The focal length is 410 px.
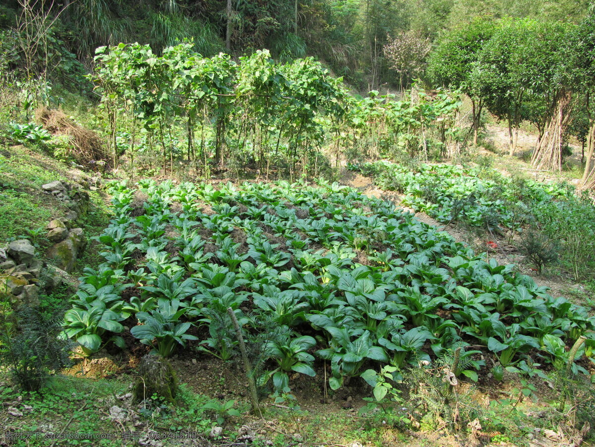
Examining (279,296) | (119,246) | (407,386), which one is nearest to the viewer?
(407,386)

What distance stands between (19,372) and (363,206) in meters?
5.31

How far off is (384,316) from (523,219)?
4.30m

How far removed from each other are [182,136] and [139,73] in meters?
2.46

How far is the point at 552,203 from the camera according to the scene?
683 centimetres

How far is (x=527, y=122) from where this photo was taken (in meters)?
19.4

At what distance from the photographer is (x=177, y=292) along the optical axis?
315 cm

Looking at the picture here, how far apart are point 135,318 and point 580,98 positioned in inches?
504

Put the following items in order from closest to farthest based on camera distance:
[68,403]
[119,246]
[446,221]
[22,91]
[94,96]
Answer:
[68,403], [119,246], [446,221], [22,91], [94,96]

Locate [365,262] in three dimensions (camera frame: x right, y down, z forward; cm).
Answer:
(74, 43, 445)

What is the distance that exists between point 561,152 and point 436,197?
733 centimetres

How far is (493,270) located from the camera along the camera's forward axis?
4.21 m

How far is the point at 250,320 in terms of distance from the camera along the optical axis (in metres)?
2.89

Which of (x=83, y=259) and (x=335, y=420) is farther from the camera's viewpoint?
(x=83, y=259)

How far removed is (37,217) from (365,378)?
11.9ft

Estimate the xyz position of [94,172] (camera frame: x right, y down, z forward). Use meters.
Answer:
(-3.71, -0.94, 7.45)

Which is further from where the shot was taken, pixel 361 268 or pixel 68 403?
pixel 361 268

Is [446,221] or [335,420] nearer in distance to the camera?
[335,420]

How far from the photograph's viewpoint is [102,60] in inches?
282

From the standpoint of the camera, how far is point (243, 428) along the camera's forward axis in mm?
2156

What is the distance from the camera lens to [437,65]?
14.8 metres

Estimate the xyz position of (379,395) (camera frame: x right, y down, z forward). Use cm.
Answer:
(48, 102, 241)

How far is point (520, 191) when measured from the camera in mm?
7668
